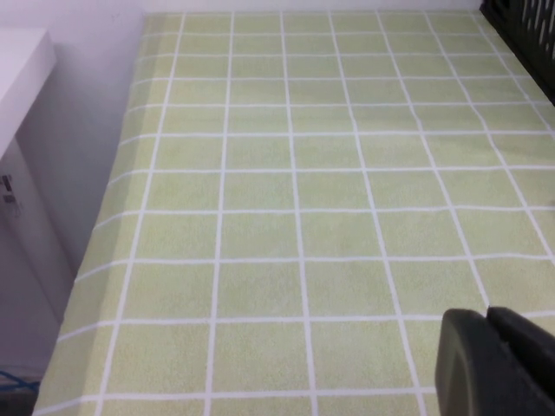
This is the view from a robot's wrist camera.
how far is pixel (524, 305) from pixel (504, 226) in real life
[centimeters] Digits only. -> 6.0
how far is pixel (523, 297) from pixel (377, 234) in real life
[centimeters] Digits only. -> 8.5
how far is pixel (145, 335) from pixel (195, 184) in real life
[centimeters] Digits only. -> 11.7
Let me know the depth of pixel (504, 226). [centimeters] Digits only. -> 32.6
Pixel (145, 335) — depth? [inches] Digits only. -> 10.4
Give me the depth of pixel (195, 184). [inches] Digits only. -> 13.7
